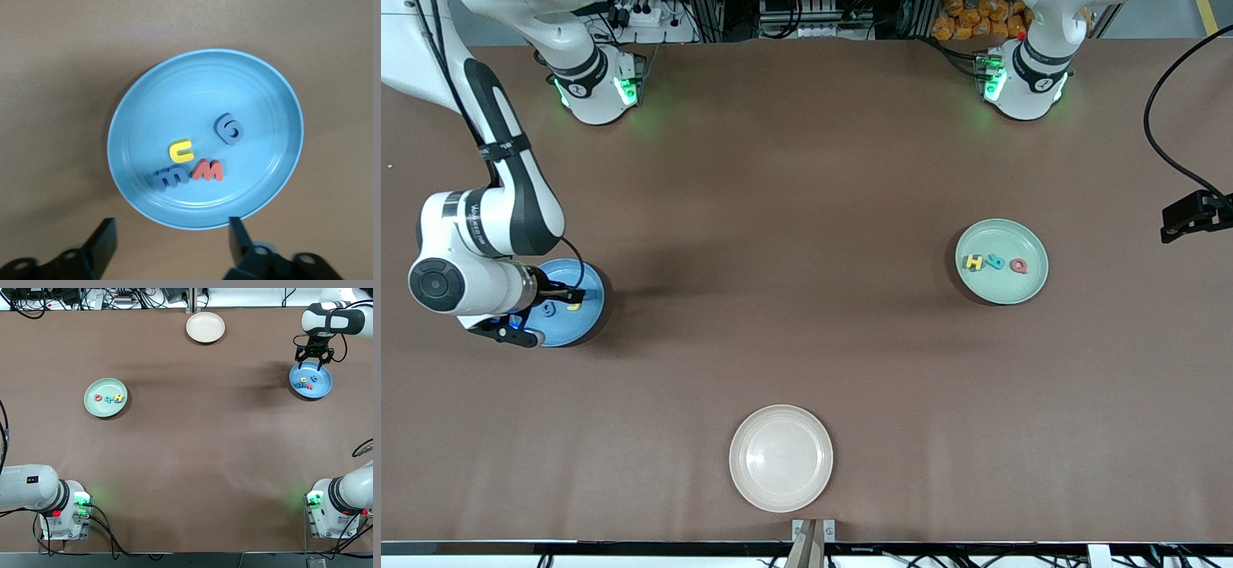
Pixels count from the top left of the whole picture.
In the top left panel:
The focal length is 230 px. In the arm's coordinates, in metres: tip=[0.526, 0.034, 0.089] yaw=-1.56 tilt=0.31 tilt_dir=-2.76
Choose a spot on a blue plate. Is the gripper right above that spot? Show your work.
Blue plate: at (268, 105)
Where the gripper would land: (167, 164)
Error right in the picture: about 0.105 m
Error up in the picture: about 0.062 m
Picture right, in the arm's axes = (cos(yaw), sin(yaw)) = (cos(-1.56), sin(-1.56)) = (0.011, -1.000)
Picture up, in the arm's axes = (-sin(yaw), cos(yaw)) = (1.000, 0.011)
Move = error right * picture right + error up * picture up = 0.105 * (0.011, -1.000) + 0.062 * (1.000, 0.011) = (0.063, -0.104) m
Target = tip + move = (0.526, 0.034) + (0.063, -0.104) = (0.589, -0.070) m
Length of the move = sqrt(0.063^2 + (-0.104)^2) = 0.122 m
Lined up (within 0.02 m)? 0.122 >= 0.02, so no
